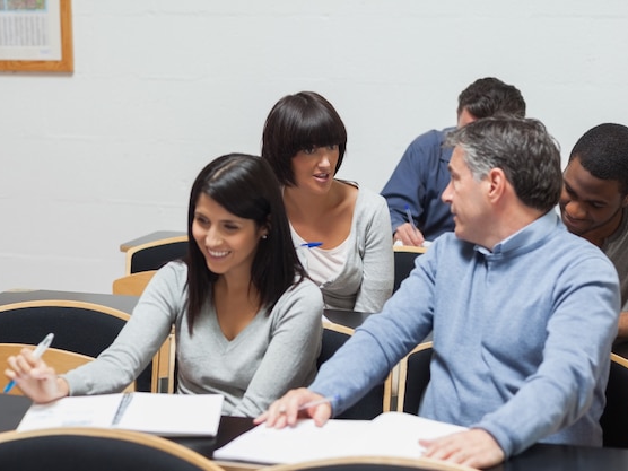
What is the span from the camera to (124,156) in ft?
14.0

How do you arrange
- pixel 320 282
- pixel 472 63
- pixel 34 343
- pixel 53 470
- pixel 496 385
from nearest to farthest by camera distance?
pixel 53 470 < pixel 496 385 < pixel 34 343 < pixel 320 282 < pixel 472 63

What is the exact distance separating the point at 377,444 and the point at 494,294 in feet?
1.48

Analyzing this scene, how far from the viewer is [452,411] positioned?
1.76 metres

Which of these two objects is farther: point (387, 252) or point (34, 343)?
point (387, 252)

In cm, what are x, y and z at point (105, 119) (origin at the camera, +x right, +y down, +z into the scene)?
(-95, -53, 426)

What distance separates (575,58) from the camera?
12.1 ft

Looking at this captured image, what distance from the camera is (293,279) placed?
1.93 metres

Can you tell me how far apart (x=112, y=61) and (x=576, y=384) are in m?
3.21

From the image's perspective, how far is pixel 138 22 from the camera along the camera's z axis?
13.6 ft

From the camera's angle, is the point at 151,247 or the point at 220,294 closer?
the point at 220,294

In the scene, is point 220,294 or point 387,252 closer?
point 220,294

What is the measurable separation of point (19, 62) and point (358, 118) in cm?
160

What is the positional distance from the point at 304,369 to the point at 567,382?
593mm

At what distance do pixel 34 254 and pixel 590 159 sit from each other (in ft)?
9.72

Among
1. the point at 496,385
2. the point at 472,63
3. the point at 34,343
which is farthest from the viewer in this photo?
the point at 472,63

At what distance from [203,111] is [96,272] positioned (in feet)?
3.08

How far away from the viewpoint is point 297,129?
262 cm

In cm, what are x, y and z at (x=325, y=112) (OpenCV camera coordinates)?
(3, -35, 264)

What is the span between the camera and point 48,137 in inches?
171

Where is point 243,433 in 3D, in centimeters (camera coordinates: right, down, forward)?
(-11, 31, 148)

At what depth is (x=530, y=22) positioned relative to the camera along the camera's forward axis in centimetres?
373

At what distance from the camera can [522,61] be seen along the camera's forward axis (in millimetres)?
3764
